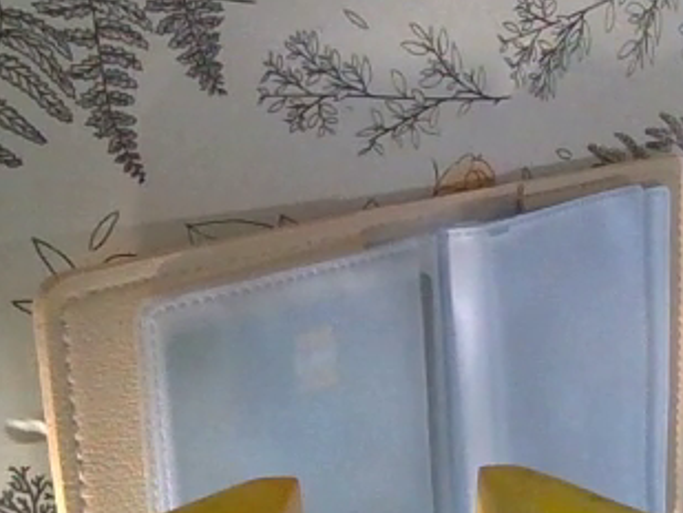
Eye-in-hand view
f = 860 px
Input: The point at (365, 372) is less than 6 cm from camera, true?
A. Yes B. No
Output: B.
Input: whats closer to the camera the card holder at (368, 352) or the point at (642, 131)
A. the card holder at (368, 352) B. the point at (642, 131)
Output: A.
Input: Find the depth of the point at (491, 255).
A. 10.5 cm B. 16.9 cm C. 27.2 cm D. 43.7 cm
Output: B.
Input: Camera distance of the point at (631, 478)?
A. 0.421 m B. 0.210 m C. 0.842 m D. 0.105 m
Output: B.
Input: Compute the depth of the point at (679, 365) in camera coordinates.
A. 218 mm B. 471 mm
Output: A.
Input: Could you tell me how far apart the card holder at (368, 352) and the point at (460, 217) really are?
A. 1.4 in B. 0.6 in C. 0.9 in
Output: A.
